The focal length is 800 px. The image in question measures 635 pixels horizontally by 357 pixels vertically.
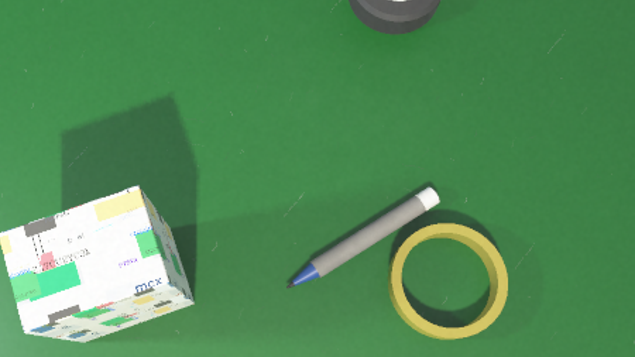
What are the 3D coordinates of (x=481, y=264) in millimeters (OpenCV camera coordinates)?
(135, 71, 687)

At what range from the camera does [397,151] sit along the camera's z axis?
70.6 centimetres

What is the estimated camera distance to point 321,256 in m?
0.669

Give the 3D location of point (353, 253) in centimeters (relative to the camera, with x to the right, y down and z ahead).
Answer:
(2.9, 6.2, 67.0)

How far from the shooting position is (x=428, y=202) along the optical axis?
2.235ft

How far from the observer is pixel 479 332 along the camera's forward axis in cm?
65.0

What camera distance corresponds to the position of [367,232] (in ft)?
2.206

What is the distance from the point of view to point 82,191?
68.3cm

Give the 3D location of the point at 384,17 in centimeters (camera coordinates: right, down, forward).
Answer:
(5.7, -13.9, 70.0)

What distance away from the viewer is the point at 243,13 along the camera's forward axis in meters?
0.730

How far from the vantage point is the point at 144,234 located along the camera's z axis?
20.14 inches

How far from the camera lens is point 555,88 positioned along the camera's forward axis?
0.727 metres

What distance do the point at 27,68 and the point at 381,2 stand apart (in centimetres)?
32.5
